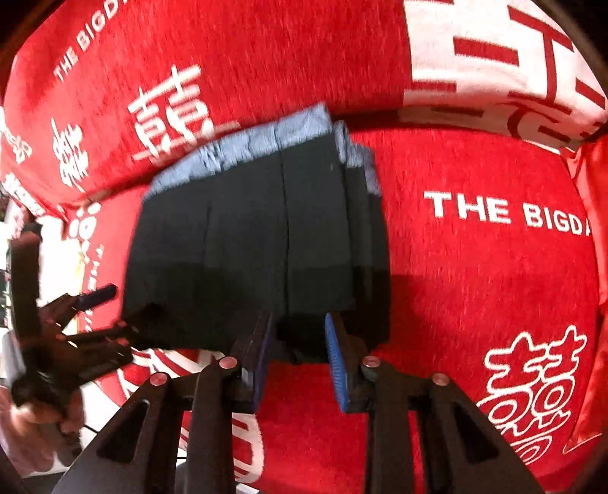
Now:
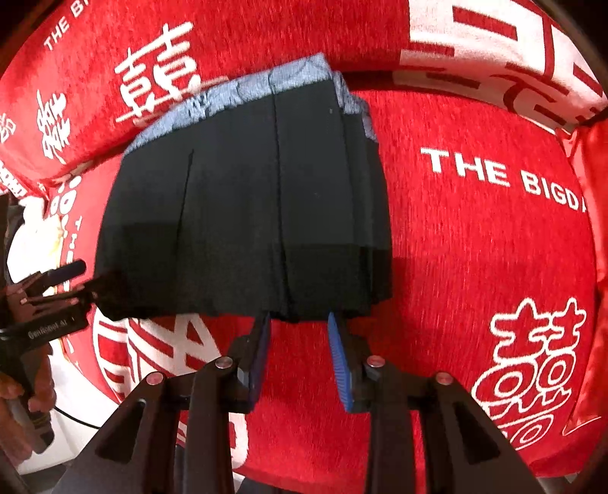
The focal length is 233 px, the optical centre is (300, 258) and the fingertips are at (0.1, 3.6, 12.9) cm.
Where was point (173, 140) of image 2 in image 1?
[191, 188]
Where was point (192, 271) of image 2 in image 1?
[213, 305]
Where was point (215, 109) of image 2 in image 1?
[229, 164]
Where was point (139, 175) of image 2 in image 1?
[161, 218]
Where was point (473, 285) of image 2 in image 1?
[469, 325]
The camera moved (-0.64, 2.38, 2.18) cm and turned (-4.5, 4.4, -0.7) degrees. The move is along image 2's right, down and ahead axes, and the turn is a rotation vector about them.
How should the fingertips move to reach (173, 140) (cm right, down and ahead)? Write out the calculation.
Match in image 1: (191, 188)
Lens distortion: too large to triangulate
Depth by eye ≈ 16.9 cm
Right of the camera ≈ -11.5 cm
Down from the camera ≈ -10.7 cm
Offset = (right, down, depth) - fingertips = (-11.5, -10.7, 16.9) - (0.1, 3.6, 12.9) = (-11.6, -14.3, 4.0) cm
Is that point where the fingertips would close? no
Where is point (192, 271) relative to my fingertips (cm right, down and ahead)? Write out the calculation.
Match in image 1: (213, 305)
Lens distortion: too large to triangulate
Depth by eye ≈ 13.9 cm
Right of the camera ≈ -7.0 cm
Down from the camera ≈ 0.8 cm
Offset = (right, down, depth) - fingertips = (-7.0, 0.8, 13.9) - (0.1, 3.6, 12.9) = (-7.1, -2.8, 1.0) cm
Is that point where the fingertips would close? no
